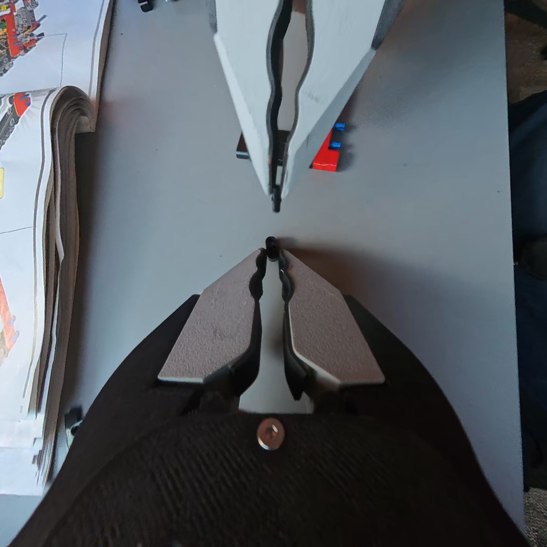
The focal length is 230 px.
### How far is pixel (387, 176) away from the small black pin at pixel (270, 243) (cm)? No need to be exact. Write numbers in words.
nine centimetres

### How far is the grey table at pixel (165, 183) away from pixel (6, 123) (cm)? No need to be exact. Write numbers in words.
eleven centimetres

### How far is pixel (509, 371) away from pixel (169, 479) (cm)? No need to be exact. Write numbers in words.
eighteen centimetres

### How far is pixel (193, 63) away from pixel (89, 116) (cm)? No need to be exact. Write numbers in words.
ten centimetres

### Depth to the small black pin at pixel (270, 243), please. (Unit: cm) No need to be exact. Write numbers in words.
fifteen centimetres

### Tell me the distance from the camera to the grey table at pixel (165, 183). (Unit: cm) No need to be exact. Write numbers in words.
seventeen centimetres

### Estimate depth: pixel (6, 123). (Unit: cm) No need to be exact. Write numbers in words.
sixteen centimetres

